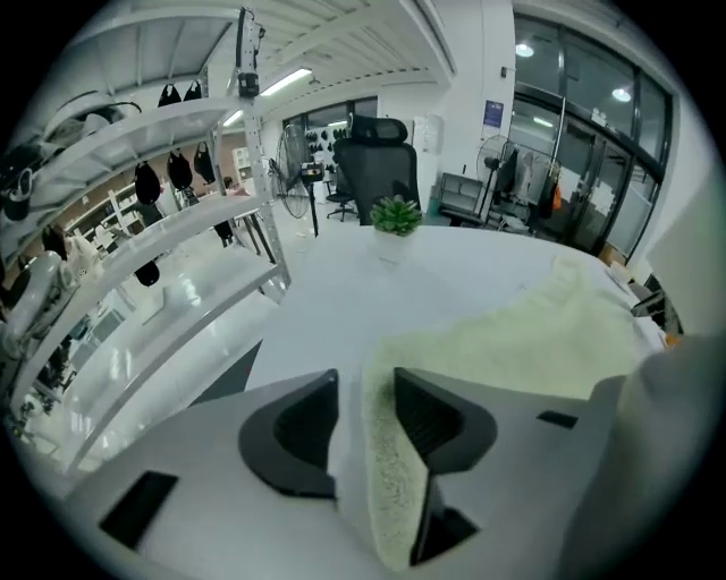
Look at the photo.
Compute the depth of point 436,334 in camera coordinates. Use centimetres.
16.1 centimetres
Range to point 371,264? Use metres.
0.247 metres
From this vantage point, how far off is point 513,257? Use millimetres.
286 millimetres
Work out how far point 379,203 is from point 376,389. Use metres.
0.894 metres
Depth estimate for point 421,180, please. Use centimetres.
254.7 centimetres
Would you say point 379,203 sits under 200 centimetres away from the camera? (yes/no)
yes
